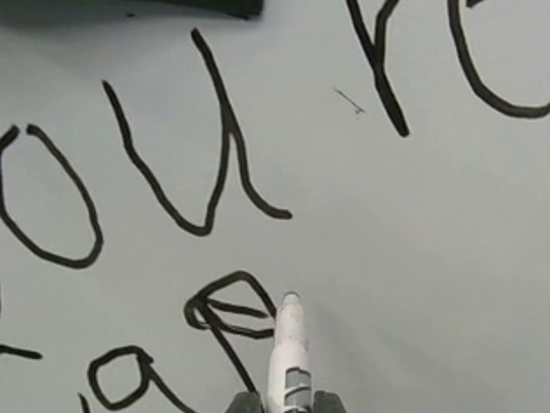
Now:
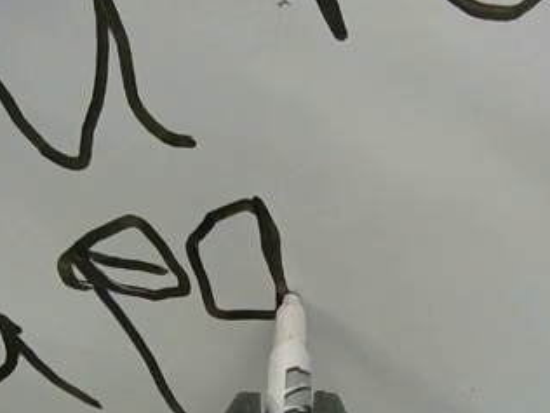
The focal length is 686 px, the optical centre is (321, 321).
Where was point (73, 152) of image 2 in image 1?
[201, 223]
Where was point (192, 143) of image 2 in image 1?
[289, 216]
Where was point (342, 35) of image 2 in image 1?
[405, 133]
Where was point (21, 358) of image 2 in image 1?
[152, 383]
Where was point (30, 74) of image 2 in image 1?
[172, 166]
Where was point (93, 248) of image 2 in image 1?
[211, 296]
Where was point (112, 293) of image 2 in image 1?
[224, 332]
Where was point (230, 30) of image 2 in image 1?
[320, 132]
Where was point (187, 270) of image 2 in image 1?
hidden
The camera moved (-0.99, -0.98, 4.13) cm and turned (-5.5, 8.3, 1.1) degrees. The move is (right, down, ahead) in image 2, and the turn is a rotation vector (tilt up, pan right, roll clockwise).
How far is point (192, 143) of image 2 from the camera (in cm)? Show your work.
Match in image 1: (289, 216)
Lens distortion: small
Without the rotation = (289, 216) rotated by (5.5, -8.3, -1.1) degrees = (184, 146)
Disparity in x = 184 - 192 = -8 px, too small to triangulate
Estimated depth ≈ 16.3 cm
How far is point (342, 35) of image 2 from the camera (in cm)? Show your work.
Match in image 1: (405, 133)
Lens distortion: small
Without the rotation = (405, 133) rotated by (5.5, -8.3, -1.1) degrees = (302, 61)
Disparity in x = 302 - 342 = -40 px
Pixels from centre = 302 - 321 = -19 px
Depth = (focal length · move right - pixels from centre · move ahead) / disparity = (686 · (-0.99) - (-19) · 4.13) / (-40) = (-679.14 - (-78.47)) / (-40) = -600.67 / (-40) = 15.0 cm
